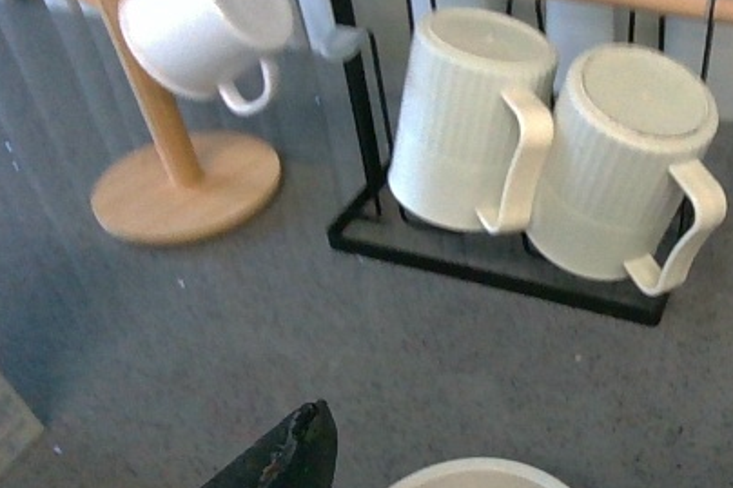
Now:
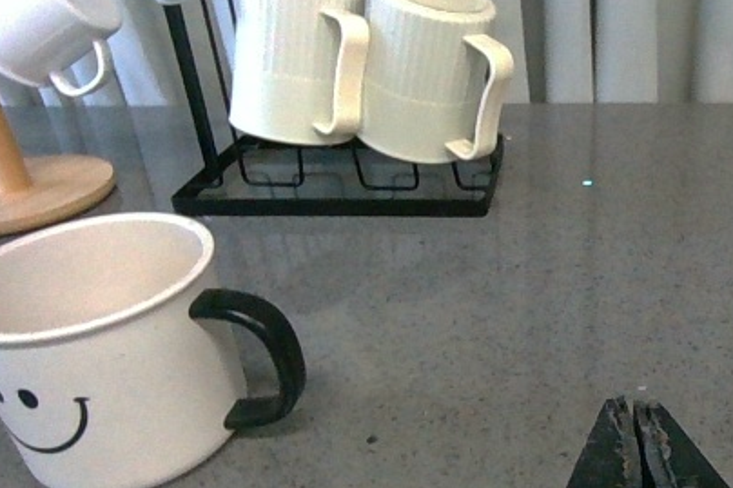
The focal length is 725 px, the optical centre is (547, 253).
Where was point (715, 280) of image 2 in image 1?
out of view
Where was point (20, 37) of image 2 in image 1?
[187, 51]
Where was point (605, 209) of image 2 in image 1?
out of view
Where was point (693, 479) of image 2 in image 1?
on the gripper
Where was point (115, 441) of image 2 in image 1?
out of view
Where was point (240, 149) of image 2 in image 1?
hidden
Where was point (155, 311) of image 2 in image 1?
out of view
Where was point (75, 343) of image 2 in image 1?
out of view
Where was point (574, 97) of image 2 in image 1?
out of view
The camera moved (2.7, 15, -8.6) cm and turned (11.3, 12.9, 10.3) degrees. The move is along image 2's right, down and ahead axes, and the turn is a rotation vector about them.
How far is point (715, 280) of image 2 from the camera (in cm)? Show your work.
Match in image 1: out of view, so can't triangulate
Depth by eye ~ 42.8 cm
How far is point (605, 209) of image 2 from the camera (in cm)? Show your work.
Match in image 1: out of view, so can't triangulate
Depth by eye ~ 51.5 cm
